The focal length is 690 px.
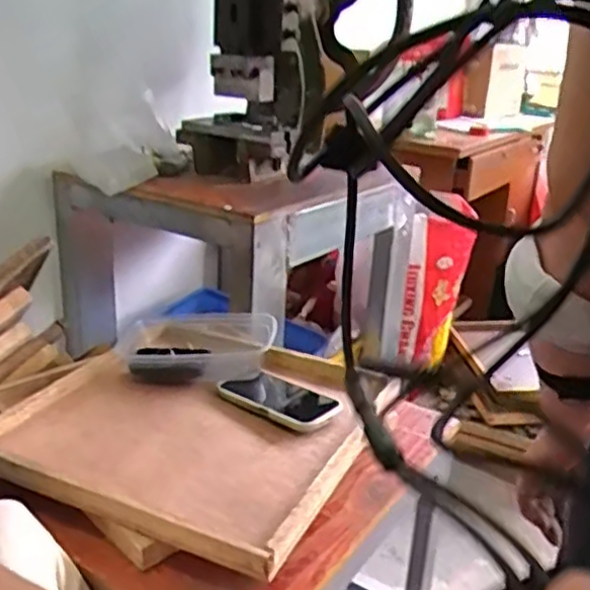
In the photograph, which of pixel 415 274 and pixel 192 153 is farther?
pixel 415 274

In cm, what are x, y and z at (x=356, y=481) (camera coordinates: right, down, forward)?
(7.4, 22.2, 82.8)

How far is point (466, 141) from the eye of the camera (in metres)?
1.848

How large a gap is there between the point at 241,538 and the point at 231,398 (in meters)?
0.268

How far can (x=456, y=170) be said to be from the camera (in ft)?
5.884

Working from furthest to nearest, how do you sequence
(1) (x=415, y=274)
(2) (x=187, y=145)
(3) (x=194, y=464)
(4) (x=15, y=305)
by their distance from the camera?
(1) (x=415, y=274) > (2) (x=187, y=145) > (4) (x=15, y=305) > (3) (x=194, y=464)

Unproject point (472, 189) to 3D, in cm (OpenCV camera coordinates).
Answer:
(46.9, -27.8, 183.4)

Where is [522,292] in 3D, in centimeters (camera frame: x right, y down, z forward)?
(13.6, -0.1, 41.4)

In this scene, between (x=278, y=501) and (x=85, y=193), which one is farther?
(x=85, y=193)

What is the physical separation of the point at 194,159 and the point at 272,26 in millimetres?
276

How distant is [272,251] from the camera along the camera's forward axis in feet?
3.675

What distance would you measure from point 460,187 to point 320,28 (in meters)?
0.689

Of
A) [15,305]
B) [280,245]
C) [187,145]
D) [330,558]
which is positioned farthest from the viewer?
[187,145]

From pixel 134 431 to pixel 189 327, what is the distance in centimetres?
25.7

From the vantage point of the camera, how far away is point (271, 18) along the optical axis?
47.83 inches

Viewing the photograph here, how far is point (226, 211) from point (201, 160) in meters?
0.270

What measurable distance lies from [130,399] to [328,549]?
1.103 feet

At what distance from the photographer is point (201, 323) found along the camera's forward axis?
1064mm

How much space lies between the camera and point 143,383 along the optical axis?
3.109 feet

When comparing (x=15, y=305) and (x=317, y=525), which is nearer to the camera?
(x=317, y=525)

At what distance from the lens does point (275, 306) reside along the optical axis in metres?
1.196

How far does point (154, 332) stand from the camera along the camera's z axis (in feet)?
3.442

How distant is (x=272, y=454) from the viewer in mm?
822
